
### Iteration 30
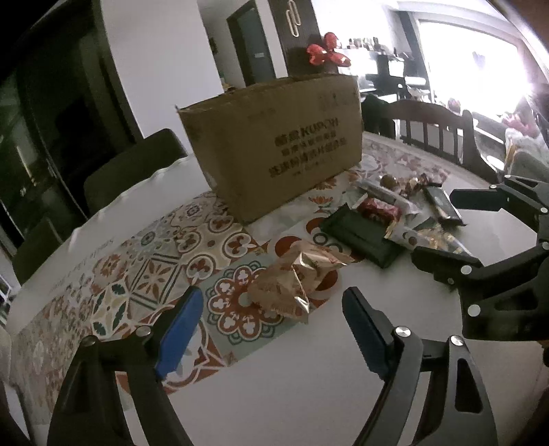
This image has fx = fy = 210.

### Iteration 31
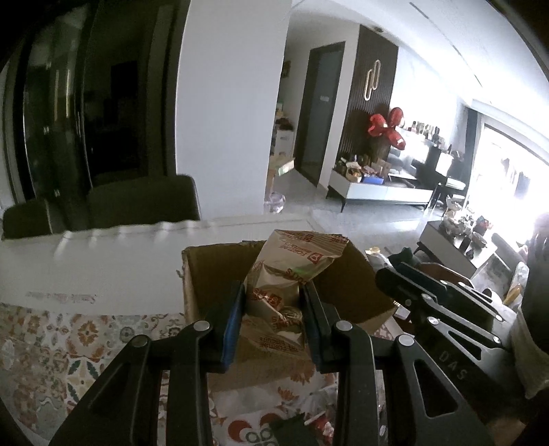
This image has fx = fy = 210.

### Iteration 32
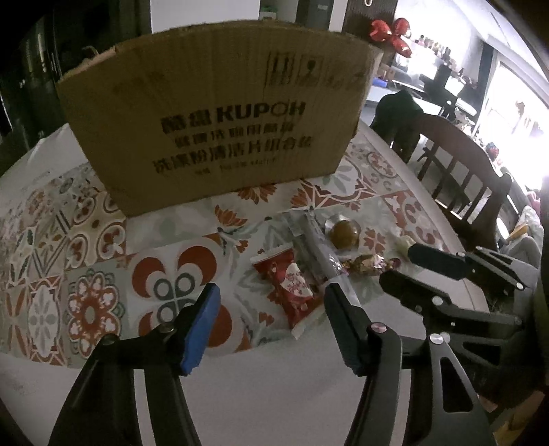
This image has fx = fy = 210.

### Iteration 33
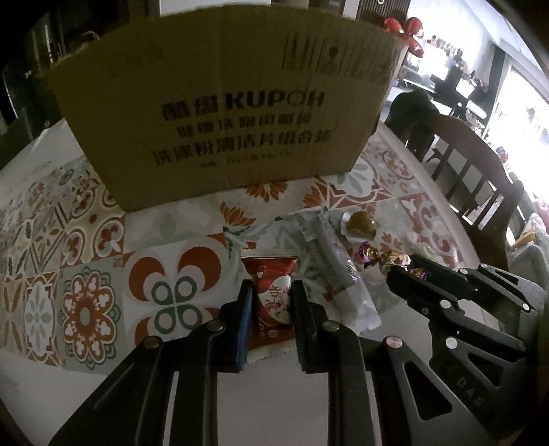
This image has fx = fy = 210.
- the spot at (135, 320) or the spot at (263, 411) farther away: The spot at (135, 320).
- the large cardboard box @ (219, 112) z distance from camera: 4.4 inches.
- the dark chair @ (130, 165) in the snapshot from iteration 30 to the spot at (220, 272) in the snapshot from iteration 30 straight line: 21.7 inches.
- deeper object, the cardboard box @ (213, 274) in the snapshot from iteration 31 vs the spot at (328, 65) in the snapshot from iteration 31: The spot at (328, 65) in the snapshot from iteration 31.
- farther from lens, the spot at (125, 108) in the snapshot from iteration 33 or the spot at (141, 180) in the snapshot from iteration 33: The spot at (141, 180) in the snapshot from iteration 33.
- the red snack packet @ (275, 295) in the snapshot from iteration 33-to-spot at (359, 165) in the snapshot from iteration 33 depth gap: 4.4 inches.
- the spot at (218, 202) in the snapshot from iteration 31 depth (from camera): 54.6 inches.
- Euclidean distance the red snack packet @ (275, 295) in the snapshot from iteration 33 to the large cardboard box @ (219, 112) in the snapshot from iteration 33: 4.4 inches.
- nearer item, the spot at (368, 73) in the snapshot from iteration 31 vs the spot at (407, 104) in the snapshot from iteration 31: The spot at (368, 73) in the snapshot from iteration 31.
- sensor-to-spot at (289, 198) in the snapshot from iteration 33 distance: 7.3 inches.
